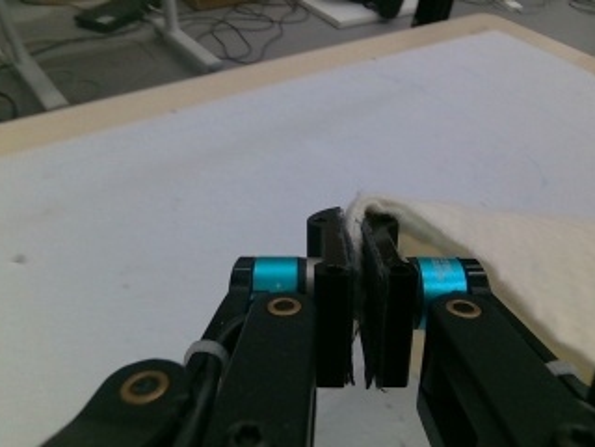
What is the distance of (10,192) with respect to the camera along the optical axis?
239 mm

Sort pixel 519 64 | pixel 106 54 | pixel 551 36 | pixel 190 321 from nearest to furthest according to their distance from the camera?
pixel 190 321 → pixel 519 64 → pixel 106 54 → pixel 551 36

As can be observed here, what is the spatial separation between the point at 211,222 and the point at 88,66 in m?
1.708

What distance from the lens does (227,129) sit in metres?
0.295

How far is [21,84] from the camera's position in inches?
58.83

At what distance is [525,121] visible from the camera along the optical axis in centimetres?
33.0

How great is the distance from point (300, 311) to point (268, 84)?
0.309 metres

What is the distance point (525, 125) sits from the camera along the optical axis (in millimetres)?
326

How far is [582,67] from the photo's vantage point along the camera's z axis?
0.424m

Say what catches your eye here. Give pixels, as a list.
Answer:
- cloth [584, 270]

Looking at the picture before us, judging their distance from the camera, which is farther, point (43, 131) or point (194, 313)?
point (43, 131)

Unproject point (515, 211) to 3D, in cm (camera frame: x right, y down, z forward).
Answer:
(13.8, -0.8, 25.0)

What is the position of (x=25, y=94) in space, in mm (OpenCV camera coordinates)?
(-974, -463, 1461)

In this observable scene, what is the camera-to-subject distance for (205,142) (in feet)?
0.928

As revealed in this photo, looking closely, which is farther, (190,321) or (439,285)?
(190,321)

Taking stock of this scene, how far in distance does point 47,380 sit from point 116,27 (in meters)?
2.059

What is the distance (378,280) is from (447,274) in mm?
14

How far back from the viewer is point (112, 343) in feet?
0.589
